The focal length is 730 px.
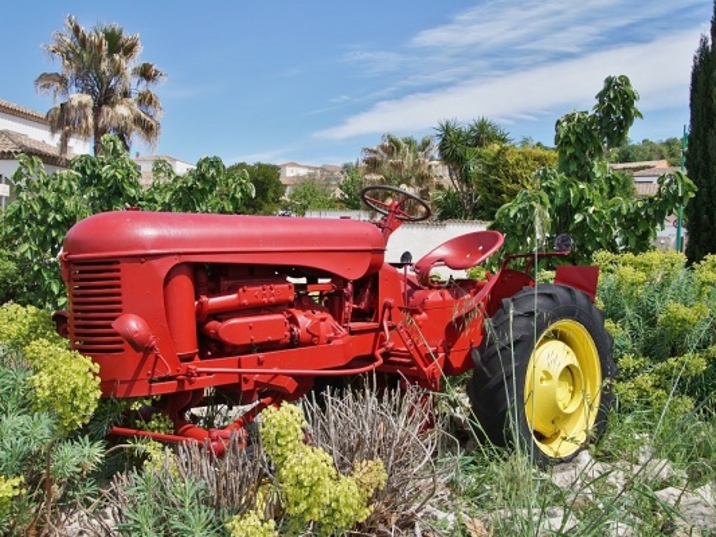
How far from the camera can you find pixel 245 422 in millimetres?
3521

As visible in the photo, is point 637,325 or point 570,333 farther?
point 637,325

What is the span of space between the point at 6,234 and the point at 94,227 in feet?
14.7

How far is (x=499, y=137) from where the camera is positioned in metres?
32.3

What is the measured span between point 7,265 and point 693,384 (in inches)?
260

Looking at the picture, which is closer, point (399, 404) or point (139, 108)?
point (399, 404)

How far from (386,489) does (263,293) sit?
1160 mm

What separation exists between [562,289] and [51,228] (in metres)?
4.70

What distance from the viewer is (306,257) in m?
3.72

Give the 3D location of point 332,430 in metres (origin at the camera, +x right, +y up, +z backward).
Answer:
(-0.10, -0.65, -2.96)

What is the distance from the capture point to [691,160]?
399 inches

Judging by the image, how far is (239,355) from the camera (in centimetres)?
351

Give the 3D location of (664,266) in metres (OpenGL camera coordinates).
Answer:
(2.40, 0.02, -5.78)

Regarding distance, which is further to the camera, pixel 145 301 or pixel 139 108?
pixel 139 108

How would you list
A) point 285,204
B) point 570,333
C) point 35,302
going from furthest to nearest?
point 285,204 > point 35,302 > point 570,333

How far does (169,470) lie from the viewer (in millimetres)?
2762

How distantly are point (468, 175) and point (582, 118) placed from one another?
73.1ft

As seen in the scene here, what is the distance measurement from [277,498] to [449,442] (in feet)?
5.47

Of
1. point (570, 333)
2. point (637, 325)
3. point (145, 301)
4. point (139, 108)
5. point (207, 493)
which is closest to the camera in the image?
point (207, 493)

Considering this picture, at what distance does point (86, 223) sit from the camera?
128 inches

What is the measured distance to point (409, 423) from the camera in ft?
10.8

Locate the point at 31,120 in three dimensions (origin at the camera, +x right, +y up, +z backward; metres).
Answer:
(-14.23, 6.47, -31.87)

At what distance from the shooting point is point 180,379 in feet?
10.7
